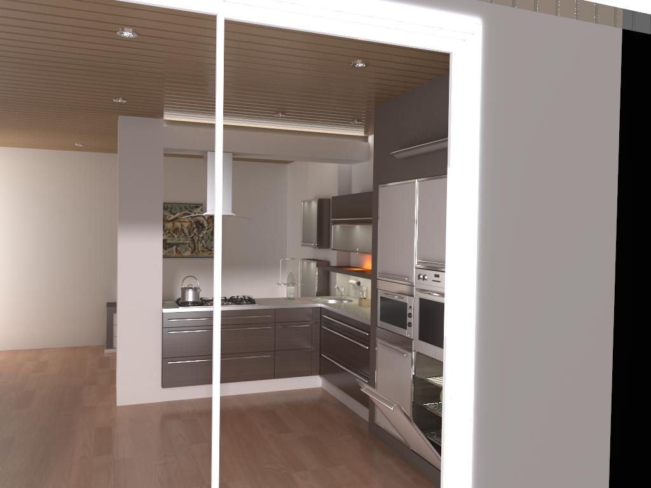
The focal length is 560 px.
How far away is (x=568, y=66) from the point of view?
8.82 ft

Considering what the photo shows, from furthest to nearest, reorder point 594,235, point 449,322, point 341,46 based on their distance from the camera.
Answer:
point 341,46 → point 594,235 → point 449,322

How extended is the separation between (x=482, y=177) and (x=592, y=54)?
2.91ft

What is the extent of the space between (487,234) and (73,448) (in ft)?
11.5

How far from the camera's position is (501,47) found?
2.55 metres

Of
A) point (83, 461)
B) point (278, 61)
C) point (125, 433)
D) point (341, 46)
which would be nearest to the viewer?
point (341, 46)

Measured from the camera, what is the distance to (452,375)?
8.36ft

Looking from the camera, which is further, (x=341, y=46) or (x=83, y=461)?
(x=83, y=461)

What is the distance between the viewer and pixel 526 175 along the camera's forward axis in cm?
262

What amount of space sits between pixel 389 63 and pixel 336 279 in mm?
3471

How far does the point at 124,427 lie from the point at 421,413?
97.5 inches

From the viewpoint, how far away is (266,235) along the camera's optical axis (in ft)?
28.8

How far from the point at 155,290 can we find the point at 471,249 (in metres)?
3.65

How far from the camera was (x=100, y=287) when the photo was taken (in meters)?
7.92

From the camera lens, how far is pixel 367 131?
5.86 m

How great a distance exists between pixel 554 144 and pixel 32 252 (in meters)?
7.07

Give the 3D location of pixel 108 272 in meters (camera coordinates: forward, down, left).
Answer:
(7.94, 0.41, 3.06)

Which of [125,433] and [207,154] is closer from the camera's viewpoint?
[125,433]

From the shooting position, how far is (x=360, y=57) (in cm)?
334

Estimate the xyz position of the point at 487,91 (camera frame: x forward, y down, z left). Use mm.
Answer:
(2527, -682, -728)

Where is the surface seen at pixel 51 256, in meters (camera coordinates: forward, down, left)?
(7.68, 0.17, 3.74)

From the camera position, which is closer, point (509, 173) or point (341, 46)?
point (509, 173)

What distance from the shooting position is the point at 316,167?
7.20m
